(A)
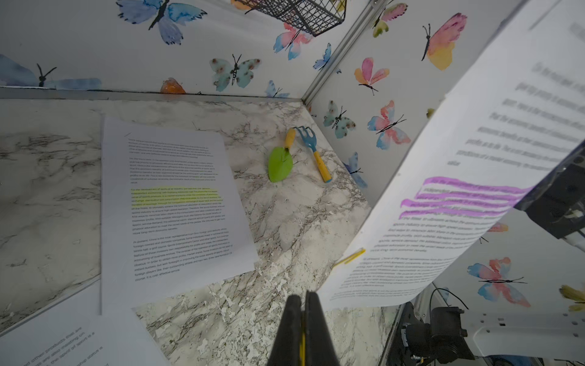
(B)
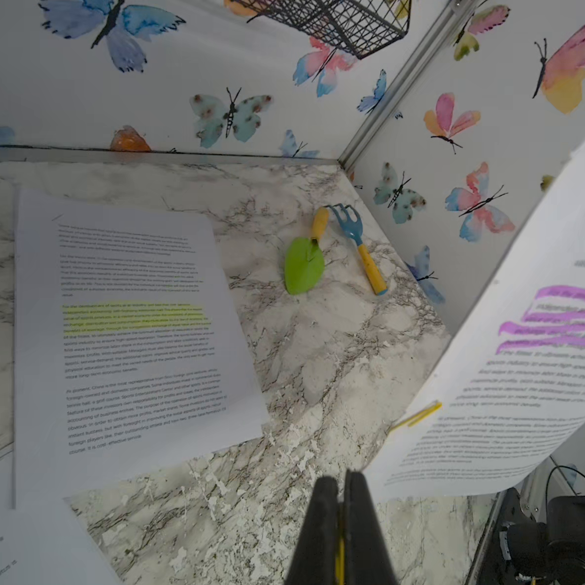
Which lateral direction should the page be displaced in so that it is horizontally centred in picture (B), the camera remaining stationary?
right
